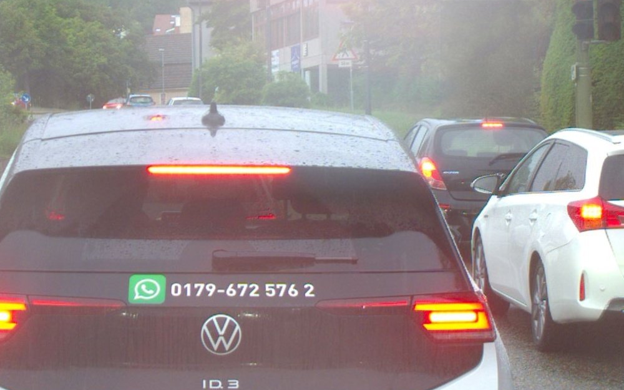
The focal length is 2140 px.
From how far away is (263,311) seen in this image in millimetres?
5772

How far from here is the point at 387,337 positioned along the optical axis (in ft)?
18.9

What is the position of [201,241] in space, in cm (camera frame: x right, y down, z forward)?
(-30, 12, 581)

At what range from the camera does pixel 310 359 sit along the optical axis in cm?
587

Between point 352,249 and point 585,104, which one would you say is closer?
point 352,249

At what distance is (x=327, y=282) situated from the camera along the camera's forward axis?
5829mm

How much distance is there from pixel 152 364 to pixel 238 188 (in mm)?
555

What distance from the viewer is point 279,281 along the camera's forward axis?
19.1 feet

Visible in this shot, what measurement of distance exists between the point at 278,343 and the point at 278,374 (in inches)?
3.2

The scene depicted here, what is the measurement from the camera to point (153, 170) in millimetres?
5812

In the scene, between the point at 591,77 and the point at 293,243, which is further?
the point at 591,77

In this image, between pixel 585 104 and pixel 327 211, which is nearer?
pixel 327 211

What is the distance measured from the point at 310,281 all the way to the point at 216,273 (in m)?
0.26

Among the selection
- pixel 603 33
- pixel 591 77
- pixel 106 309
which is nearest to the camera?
pixel 106 309

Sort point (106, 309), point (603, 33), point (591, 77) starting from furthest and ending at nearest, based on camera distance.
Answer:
point (591, 77)
point (603, 33)
point (106, 309)

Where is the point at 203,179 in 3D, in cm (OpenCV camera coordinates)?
(-30, -4, 584)

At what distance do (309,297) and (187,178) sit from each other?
0.46 metres

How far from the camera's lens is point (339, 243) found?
585 cm

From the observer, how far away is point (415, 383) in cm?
585

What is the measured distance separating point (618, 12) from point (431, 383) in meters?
23.7

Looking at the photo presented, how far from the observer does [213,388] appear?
18.8 feet

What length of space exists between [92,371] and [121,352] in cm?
9

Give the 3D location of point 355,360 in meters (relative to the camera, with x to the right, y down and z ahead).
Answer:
(0.12, 0.45, 5.81)
